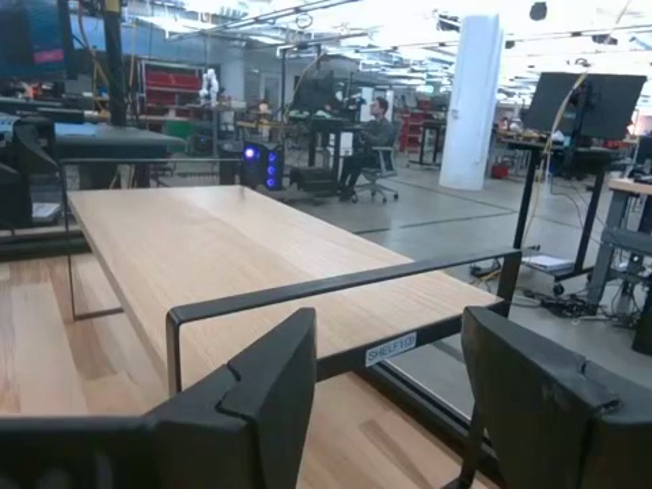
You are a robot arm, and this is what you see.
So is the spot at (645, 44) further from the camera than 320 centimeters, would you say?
Yes.
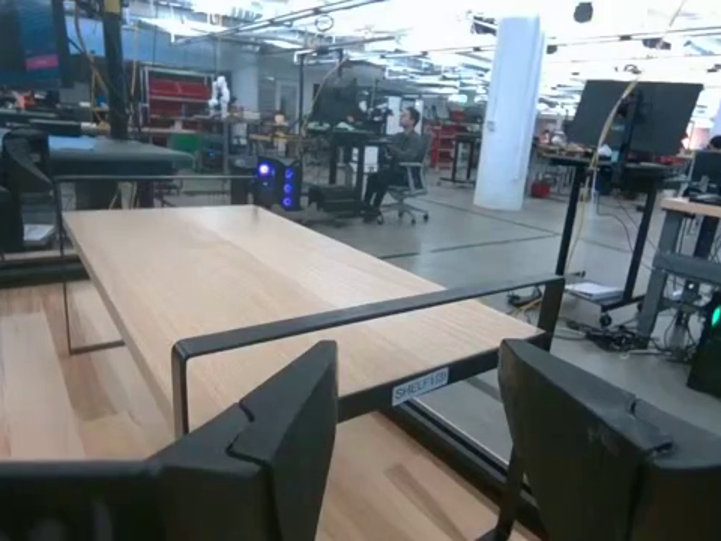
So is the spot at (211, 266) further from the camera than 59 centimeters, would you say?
No.
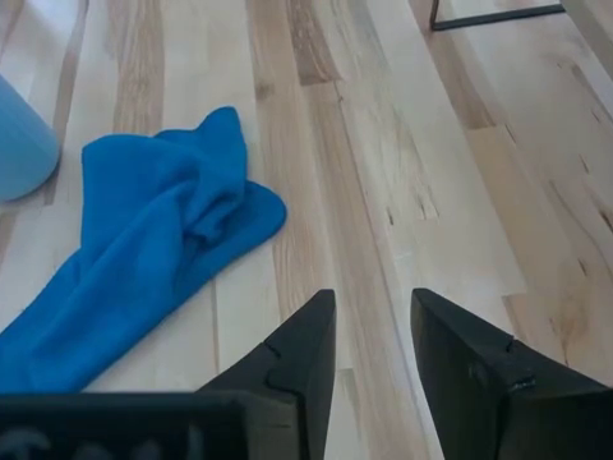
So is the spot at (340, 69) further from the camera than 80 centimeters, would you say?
No.
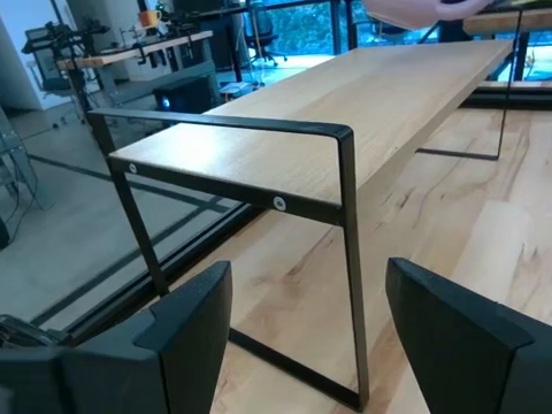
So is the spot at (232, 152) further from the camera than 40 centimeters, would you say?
No.
